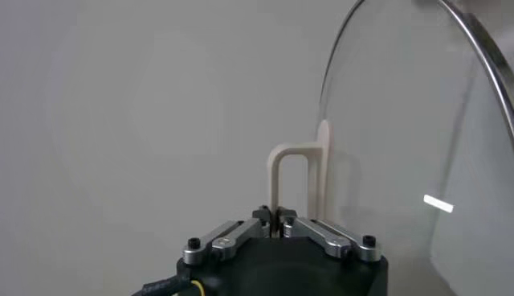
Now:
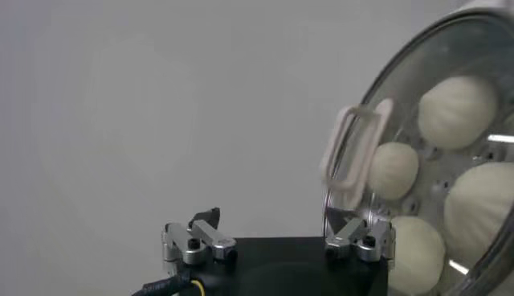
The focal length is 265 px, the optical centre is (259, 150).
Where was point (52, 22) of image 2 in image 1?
out of view
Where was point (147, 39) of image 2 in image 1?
out of view
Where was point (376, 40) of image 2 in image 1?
out of view
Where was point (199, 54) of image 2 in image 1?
out of view
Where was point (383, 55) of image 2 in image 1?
out of view
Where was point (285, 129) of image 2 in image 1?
out of view
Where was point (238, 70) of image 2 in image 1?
out of view
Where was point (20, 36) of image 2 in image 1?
out of view
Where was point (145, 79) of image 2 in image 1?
out of view
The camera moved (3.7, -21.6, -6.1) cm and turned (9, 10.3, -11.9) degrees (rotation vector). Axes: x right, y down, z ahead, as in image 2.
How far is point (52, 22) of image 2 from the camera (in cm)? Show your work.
Same point in image 1: out of view, so can't triangulate
Estimated depth ≈ 52.9 cm
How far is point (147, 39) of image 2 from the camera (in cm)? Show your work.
Same point in image 1: out of view, so can't triangulate
Estimated depth ≈ 54.6 cm
